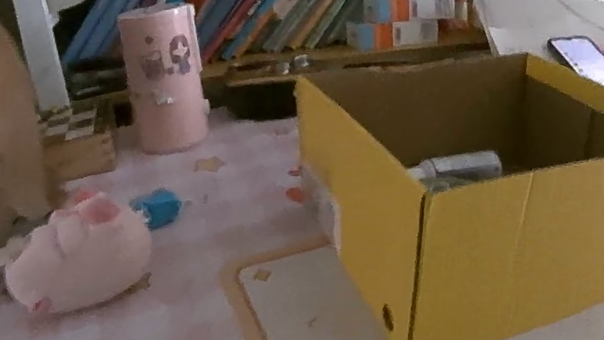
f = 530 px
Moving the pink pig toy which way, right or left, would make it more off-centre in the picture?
left
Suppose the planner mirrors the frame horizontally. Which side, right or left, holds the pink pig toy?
right
